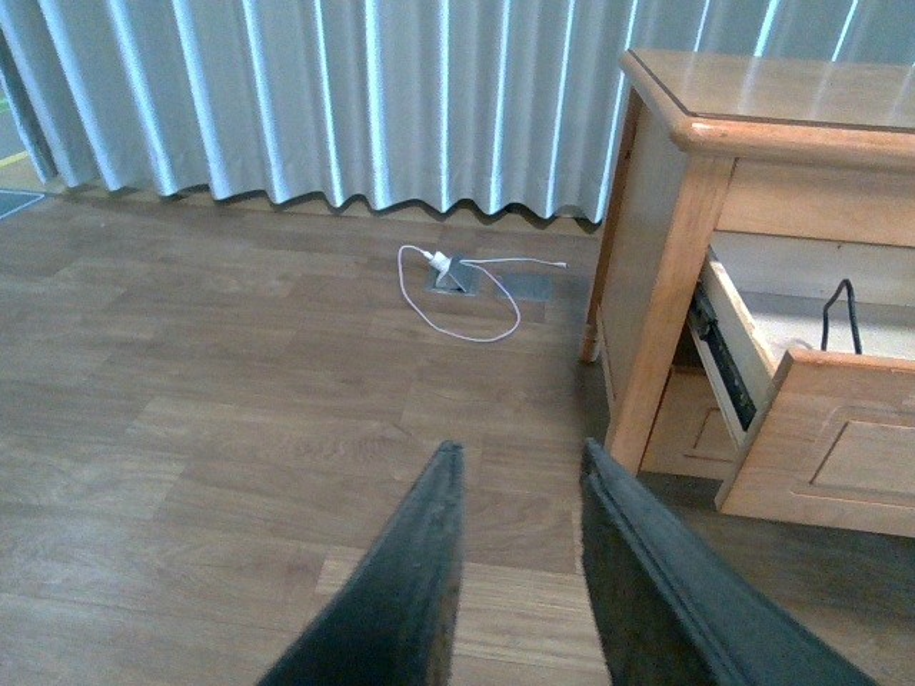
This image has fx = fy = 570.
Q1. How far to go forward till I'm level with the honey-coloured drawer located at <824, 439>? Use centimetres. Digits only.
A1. 20.9

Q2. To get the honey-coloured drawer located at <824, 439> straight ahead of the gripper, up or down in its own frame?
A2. down

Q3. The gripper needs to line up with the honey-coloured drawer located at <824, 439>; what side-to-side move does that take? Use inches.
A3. 9.0 to the right

